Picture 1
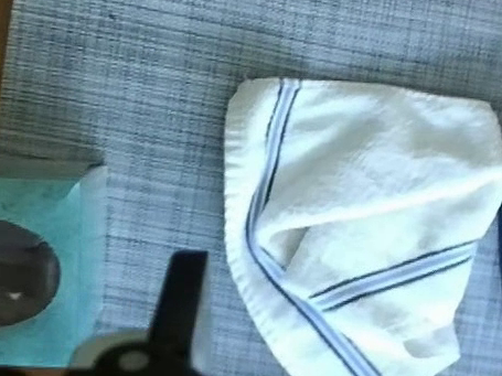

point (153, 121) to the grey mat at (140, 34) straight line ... 65 millimetres.
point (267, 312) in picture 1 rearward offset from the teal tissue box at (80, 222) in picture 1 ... 119 millimetres.
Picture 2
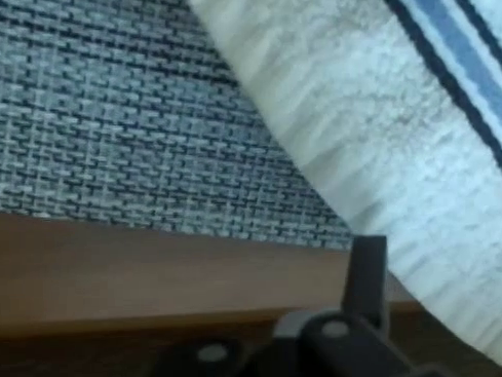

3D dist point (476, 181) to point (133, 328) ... 86 millimetres.
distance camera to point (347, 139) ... 154 millimetres.
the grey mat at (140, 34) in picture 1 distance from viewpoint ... 600 millimetres.
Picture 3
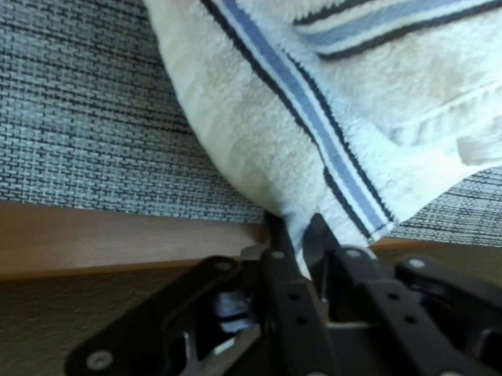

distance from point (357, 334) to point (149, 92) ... 100 millimetres.
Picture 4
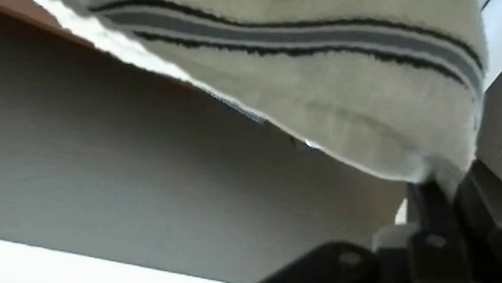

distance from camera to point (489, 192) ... 703 millimetres.
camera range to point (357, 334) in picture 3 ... 95 millimetres.
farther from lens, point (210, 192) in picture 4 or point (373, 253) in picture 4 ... Point (210, 192) in picture 4.
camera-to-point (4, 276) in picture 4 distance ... 392 millimetres.
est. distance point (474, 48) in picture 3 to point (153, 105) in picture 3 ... 115 millimetres.
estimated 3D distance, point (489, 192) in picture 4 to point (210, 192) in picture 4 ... 370 millimetres.
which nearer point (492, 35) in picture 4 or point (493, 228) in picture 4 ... Point (493, 228) in picture 4.
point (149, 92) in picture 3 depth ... 133 millimetres.
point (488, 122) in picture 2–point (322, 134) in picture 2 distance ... 38 millimetres.
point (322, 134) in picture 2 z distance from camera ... 152 millimetres.
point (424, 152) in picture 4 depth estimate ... 153 millimetres.
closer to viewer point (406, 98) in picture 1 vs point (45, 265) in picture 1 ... Point (45, 265) in picture 1.
